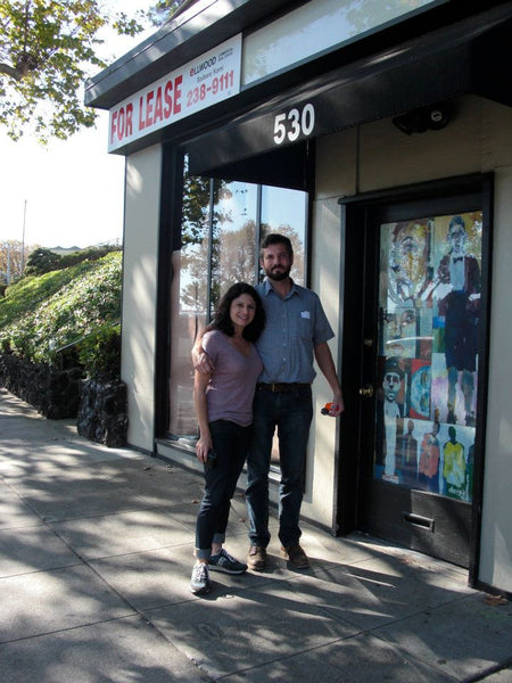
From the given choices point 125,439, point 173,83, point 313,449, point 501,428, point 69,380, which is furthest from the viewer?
point 69,380

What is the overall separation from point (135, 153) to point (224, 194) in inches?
61.6

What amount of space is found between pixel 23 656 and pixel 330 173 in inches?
145

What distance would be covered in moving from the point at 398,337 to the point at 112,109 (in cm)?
470

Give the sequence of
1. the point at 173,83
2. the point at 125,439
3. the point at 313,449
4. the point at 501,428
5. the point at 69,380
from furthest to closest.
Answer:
the point at 69,380 → the point at 125,439 → the point at 173,83 → the point at 313,449 → the point at 501,428

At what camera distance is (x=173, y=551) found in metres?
4.29

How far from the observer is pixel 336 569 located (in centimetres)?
406

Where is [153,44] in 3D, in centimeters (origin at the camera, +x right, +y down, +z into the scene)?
(-96, -277, 604)

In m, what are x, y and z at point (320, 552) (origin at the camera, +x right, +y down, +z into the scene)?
(0.43, 1.42, 4.35)

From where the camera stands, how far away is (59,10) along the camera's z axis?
13328 millimetres

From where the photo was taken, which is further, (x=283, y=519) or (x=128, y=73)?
(x=128, y=73)

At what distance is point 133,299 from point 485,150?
182 inches

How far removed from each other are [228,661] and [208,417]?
130cm

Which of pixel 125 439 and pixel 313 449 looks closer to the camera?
pixel 313 449

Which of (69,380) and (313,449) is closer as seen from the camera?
(313,449)

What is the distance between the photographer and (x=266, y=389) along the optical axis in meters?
3.99

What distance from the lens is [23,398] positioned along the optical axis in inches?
438

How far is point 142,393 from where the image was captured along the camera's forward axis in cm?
716

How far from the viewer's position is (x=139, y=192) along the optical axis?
7.27 metres

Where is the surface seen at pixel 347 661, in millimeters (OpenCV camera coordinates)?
(423, 1479, 2982)

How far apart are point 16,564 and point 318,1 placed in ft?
13.5

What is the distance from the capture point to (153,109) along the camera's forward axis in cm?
649

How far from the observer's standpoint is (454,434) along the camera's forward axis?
4.16 meters
